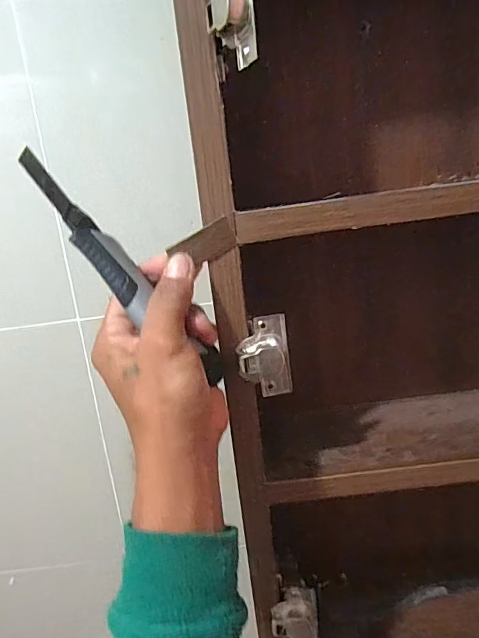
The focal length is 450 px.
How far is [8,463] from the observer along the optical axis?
0.668 m

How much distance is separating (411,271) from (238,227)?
0.809 feet

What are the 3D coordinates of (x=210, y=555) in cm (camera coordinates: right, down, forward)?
(-1.7, 13.5, 25.5)

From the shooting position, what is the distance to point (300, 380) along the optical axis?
466 mm

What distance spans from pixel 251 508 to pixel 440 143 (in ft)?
1.222

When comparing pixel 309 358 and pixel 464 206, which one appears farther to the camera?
pixel 309 358

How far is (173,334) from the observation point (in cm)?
27.6

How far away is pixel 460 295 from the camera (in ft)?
1.620

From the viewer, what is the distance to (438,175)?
441 millimetres

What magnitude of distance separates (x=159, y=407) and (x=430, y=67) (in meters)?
0.385

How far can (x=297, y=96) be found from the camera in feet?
1.363

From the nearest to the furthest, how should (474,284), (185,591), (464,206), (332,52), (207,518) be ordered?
(185,591) < (207,518) < (464,206) < (332,52) < (474,284)

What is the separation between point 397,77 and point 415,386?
11.85 inches

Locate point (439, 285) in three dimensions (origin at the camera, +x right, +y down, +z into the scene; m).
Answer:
(0.210, -0.035, 0.491)

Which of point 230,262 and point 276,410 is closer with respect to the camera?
point 230,262

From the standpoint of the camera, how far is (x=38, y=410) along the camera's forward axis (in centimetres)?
70.3

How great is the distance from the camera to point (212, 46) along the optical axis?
0.941 ft

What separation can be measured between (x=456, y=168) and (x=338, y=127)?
119mm

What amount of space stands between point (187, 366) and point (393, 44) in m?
0.343

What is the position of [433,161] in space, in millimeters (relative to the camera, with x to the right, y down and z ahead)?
(182, -148, 441)

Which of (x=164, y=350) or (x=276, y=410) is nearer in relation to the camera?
(x=164, y=350)

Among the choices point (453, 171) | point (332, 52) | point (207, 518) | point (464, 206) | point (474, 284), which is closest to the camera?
point (207, 518)

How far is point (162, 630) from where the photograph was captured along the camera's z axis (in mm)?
231
